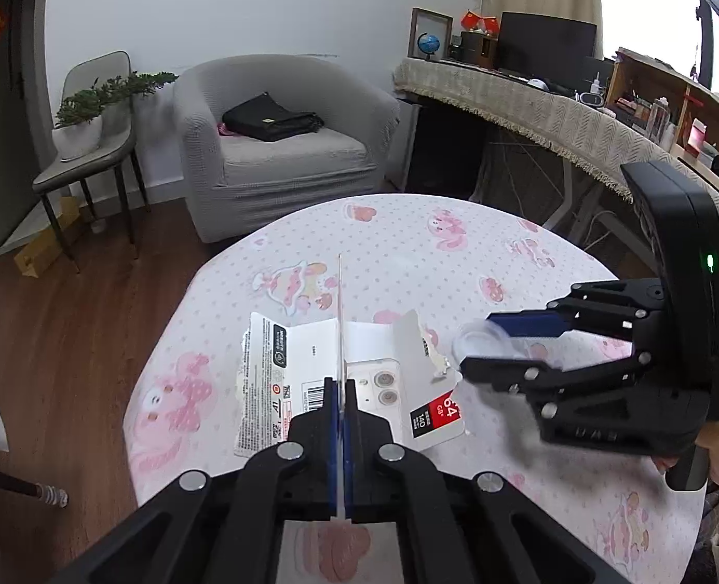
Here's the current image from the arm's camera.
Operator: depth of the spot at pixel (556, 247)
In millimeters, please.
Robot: 328 millimeters
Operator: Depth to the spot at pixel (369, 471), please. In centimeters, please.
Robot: 7.3 centimeters
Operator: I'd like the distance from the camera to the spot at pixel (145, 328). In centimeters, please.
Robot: 78.7 centimeters
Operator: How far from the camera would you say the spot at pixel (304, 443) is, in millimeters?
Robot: 84 millimeters
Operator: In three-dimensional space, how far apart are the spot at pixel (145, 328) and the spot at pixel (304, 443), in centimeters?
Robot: 93.9 centimeters
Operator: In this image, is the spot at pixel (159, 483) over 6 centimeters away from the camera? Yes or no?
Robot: yes
